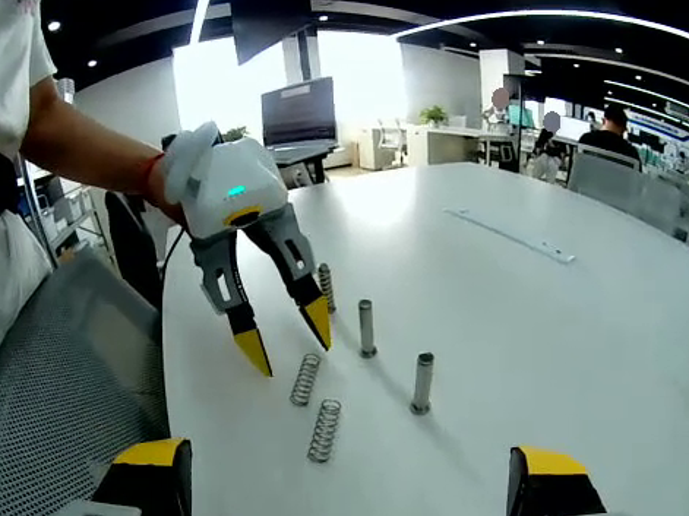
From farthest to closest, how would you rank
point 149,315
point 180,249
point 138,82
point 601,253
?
point 138,82 → point 180,249 → point 601,253 → point 149,315

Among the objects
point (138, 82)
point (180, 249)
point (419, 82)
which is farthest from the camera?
point (419, 82)

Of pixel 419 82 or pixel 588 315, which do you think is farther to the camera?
pixel 419 82

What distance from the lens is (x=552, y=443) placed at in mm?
167

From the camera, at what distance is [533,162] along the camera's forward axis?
3.745 m

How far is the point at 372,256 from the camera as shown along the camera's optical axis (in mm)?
468

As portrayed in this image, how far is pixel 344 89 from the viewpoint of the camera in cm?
420.2

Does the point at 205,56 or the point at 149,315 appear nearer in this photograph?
the point at 149,315

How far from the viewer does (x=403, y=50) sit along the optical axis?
4.305 m

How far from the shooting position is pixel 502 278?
38.6 cm

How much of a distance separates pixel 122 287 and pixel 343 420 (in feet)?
1.112

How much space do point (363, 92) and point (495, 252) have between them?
4635mm

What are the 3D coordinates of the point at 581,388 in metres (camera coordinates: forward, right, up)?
(0.207, 0.222, -0.111)

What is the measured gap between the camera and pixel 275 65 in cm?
363.6

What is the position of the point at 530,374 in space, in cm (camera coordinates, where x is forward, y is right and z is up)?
(23.4, 17.2, -10.2)

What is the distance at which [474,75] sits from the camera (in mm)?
4918

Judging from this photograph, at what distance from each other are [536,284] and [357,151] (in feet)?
15.143

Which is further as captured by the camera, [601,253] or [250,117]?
[250,117]

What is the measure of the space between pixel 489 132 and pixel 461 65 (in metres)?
2.352

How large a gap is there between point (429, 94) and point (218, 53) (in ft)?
11.207

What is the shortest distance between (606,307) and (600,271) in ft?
0.393

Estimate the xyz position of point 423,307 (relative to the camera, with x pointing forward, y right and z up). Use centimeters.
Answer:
(34.3, 9.0, -5.6)

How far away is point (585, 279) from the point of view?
14.43 inches
